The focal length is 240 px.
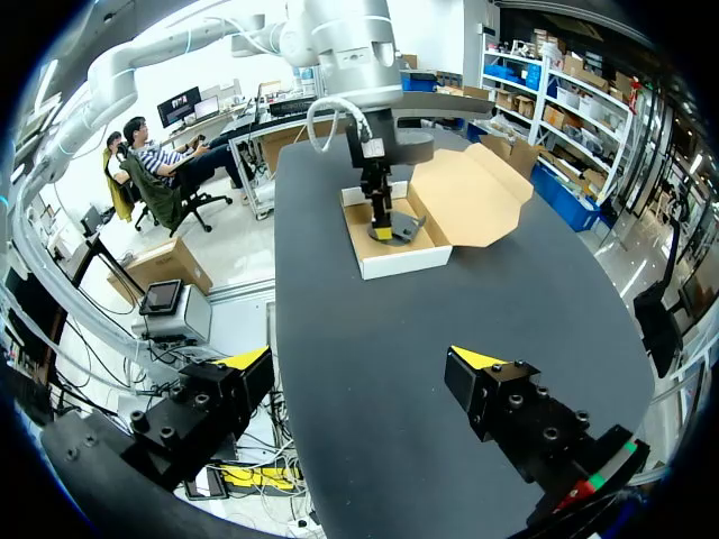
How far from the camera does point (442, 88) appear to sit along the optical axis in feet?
6.324

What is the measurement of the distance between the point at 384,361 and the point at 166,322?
3.469ft

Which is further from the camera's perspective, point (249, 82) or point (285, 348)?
point (249, 82)

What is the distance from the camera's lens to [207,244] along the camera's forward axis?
1553 mm

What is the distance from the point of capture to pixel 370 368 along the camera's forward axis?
26.9 cm

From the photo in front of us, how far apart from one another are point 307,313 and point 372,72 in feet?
1.067

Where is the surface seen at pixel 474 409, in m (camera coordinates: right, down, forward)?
(0.045, 0.055, 0.074)

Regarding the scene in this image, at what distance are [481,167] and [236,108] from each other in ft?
9.287

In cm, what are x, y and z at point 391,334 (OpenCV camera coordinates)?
(3.8, 8.3, 29.7)

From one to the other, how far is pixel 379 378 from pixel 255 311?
3.280ft

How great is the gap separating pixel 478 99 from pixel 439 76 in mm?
1343

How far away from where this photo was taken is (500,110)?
256.4cm

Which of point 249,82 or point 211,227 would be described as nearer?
point 211,227

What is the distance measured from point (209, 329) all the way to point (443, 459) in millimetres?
1182

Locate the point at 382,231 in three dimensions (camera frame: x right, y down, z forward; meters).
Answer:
(0.031, -0.058, 0.357)

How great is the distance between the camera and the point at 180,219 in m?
1.480

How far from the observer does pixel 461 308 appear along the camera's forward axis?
31.6 cm

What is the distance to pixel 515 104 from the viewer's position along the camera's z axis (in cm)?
202.9

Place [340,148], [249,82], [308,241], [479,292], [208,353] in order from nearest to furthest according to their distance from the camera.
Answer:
[479,292] < [308,241] < [340,148] < [208,353] < [249,82]

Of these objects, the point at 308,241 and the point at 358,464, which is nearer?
the point at 358,464

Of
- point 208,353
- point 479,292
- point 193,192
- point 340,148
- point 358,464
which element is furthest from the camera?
point 193,192

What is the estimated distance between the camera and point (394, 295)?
1.099ft

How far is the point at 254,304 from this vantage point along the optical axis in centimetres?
111.4
